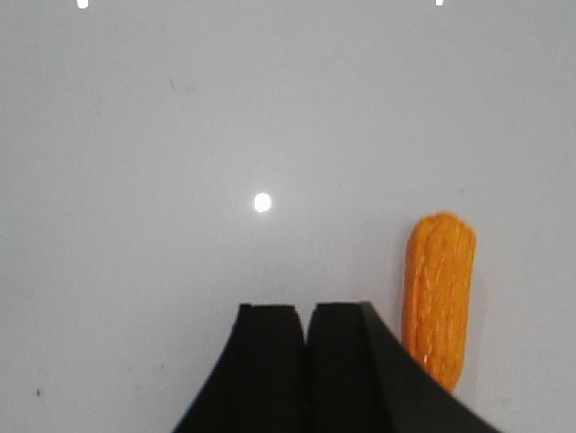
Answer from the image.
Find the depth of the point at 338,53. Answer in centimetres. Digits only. 51.4
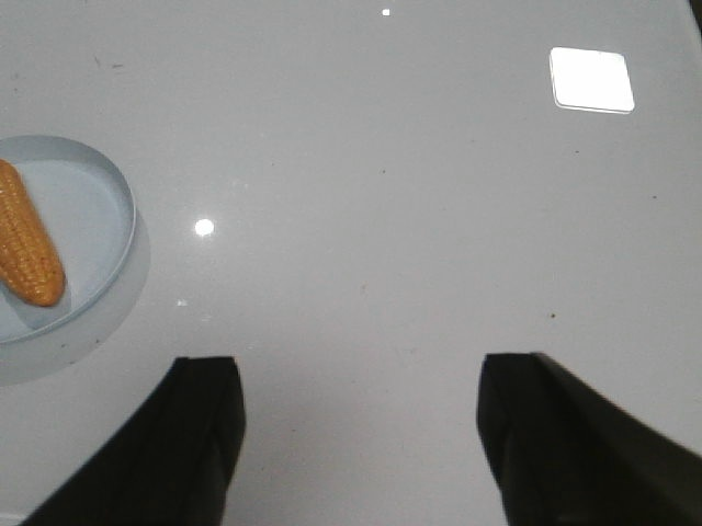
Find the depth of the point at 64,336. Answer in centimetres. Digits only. 39.3
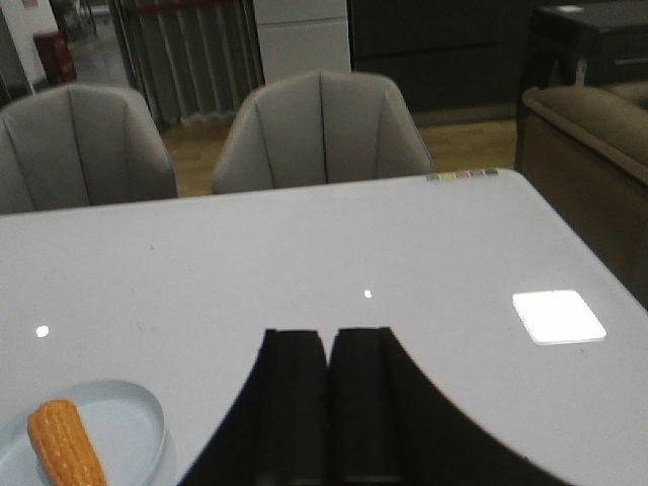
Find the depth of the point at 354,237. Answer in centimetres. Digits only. 80.3
